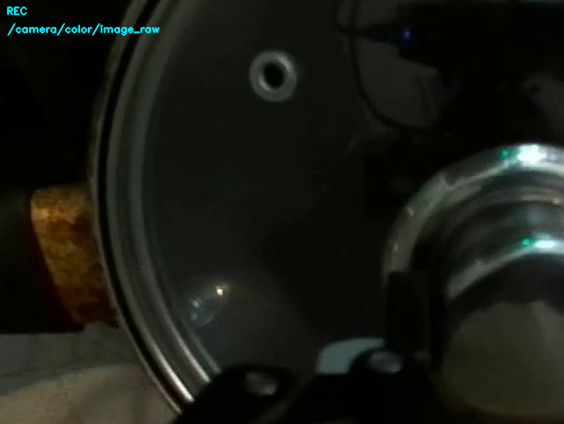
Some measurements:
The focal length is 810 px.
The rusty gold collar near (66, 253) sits 0.202 m from the camera.
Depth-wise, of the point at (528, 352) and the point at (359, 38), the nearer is the point at (528, 352).
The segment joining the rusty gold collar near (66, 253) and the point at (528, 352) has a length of 0.112 m.
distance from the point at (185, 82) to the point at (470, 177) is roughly 0.068 m
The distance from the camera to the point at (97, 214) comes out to 0.196 m.
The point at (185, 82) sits 0.187 m from the camera.
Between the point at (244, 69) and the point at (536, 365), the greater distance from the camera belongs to the point at (244, 69).
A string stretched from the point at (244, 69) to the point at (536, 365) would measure 0.091 m.
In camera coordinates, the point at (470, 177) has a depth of 0.166 m.
